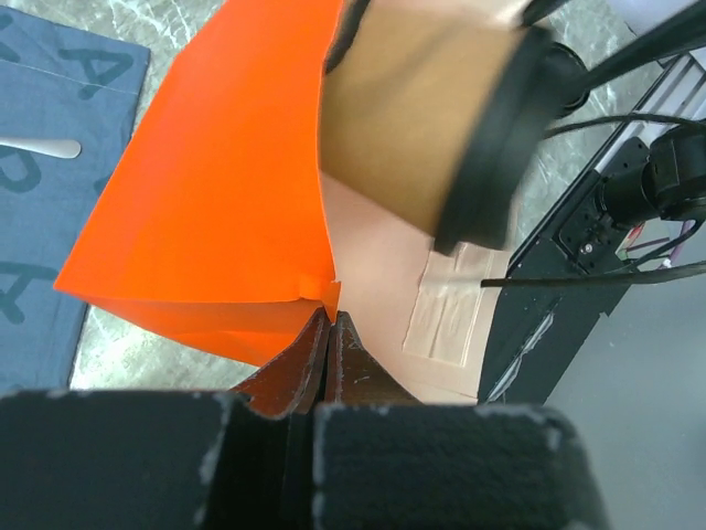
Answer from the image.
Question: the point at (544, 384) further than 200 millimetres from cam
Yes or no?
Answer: Yes

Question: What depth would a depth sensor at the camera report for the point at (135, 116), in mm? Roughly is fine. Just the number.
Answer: 387

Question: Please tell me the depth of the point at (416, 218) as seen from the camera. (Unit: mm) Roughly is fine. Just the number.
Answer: 166

